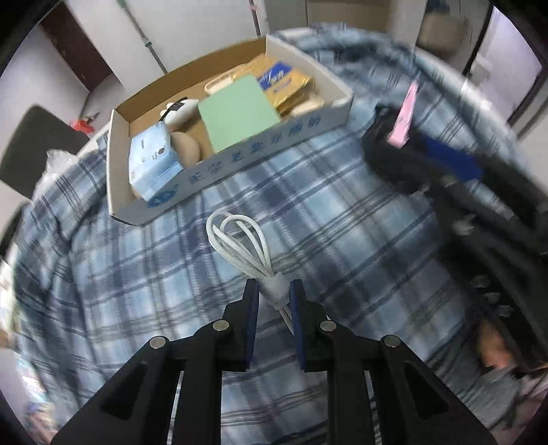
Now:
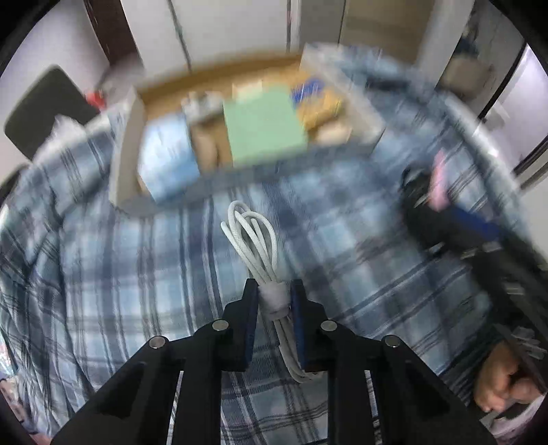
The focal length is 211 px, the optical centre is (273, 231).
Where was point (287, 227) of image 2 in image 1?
[275, 204]
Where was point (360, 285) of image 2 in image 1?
[356, 247]
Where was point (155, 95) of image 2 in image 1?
[137, 112]
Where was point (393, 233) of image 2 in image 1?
[381, 192]
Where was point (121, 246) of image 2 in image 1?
[127, 255]
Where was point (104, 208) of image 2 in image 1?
[107, 223]
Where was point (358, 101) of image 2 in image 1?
[324, 74]
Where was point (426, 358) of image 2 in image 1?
[441, 315]
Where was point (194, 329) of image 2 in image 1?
[203, 317]
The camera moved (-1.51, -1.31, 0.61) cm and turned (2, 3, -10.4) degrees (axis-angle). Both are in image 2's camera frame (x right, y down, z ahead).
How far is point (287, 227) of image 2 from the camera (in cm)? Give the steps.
In image 1: (275, 204)
Lens distortion: small
Without the rotation = (275, 204) rotated by (-2, -3, 10.4) degrees = (268, 211)
Parallax in x = 268 - 287 = -19 px
Pixels from centre = 268 - 273 = -5 px
Depth = (focal length · move right - pixels from centre · move ahead) / parallax = (211 · (-1.51) - (-5) · 0.61) / (-19) = (-318.61 - (-3.05)) / (-19) = -315.56 / (-19) = 16.6 cm
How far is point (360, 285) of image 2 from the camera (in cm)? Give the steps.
In image 1: (356, 247)
Lens distortion: too large to triangulate
Depth by eye ≈ 15.0 cm
